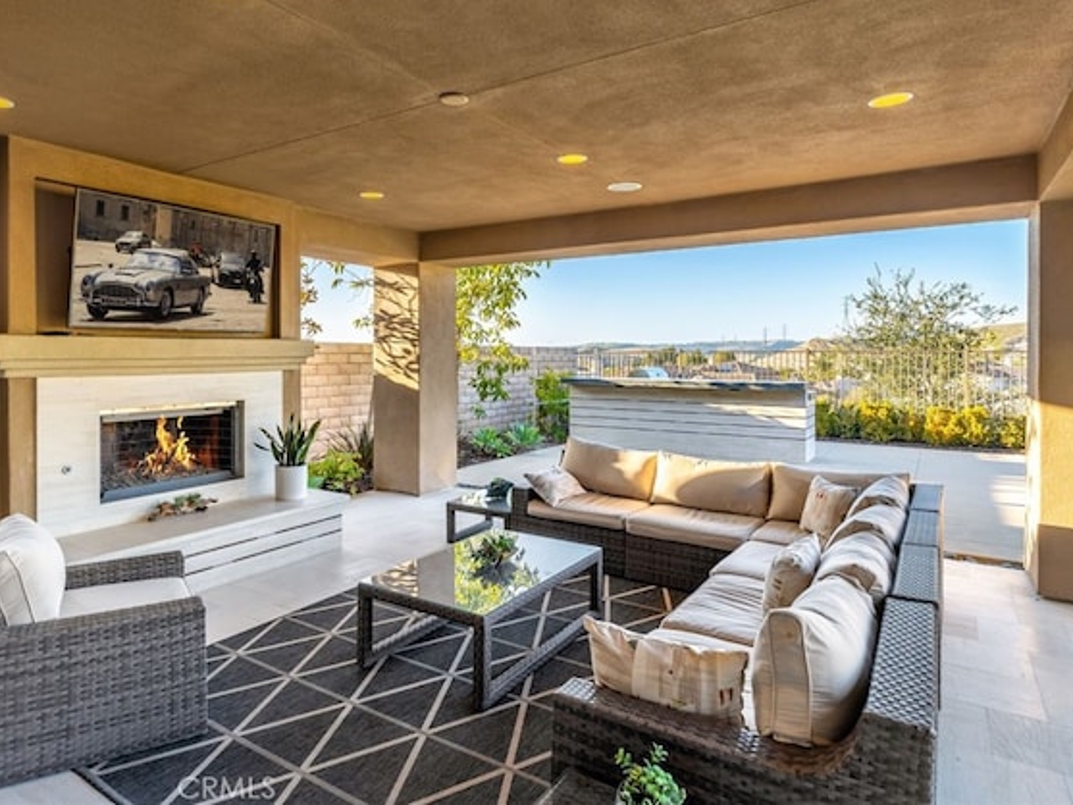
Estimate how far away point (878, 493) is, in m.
3.725
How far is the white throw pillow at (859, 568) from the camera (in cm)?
252.7
